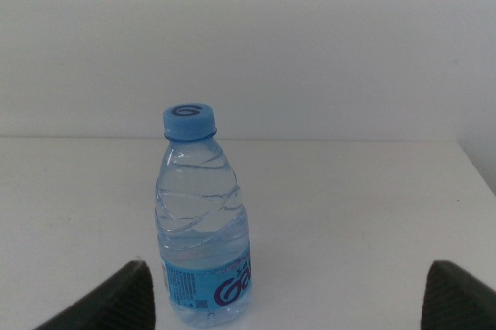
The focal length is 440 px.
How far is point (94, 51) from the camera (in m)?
0.60
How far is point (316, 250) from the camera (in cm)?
41.8
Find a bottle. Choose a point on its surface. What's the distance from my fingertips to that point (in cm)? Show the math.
Where the fingertips would meet: at (286, 297), depth ≈ 11.9 cm
Bottle: at (199, 210), depth ≈ 28.3 cm
Ahead = object depth − fingertip depth = 28.3 − 11.9 = 16.4 cm
Right of the fingertips ≈ -4.6 cm
Down from the fingertips ≈ -1.2 cm
Distance = √(ahead² + right² + down²) = √(16.4² + (-4.6)² + (-1.2)²) = 17.1 cm
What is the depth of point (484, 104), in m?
0.61
